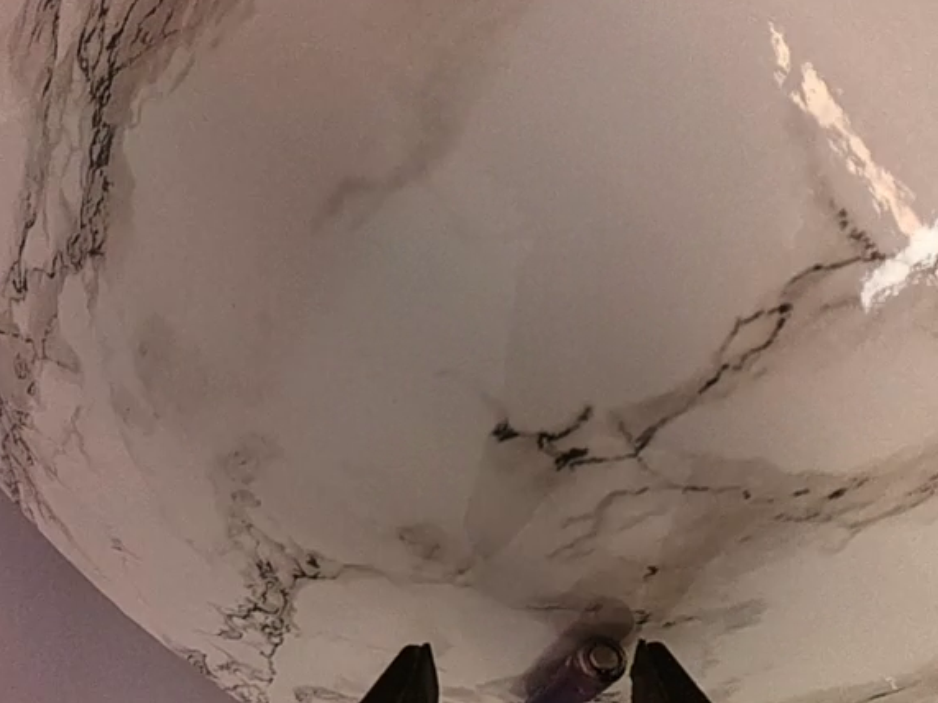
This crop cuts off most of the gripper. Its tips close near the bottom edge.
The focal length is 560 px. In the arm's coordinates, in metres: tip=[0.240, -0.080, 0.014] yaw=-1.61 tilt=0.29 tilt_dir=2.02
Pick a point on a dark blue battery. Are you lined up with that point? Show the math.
Dark blue battery: pixel (595, 666)
Spot straight below the gripper: (547, 622)
Error right in the image: about 0.011 m
Error up in the image: about -0.004 m
Image right, in the arm's axes = (cos(yaw), sin(yaw)) = (cos(-1.61), sin(-1.61)) = (-0.039, -0.999)
Image up, in the arm's axes = (-sin(yaw), cos(yaw)) = (0.999, -0.039)
Move = error right * image right + error up * image up = 0.011 * (-0.039, -0.999) + (-0.004) * (0.999, -0.039) = (-0.004, -0.011) m
New position = tip + move = (0.240, -0.080) + (-0.004, -0.011) = (0.236, -0.091) m
Length of the move = sqrt((-0.004)^2 + (-0.011)^2) = 0.012 m
Lined up (within 0.02 m)? 0.012 < 0.02, so yes
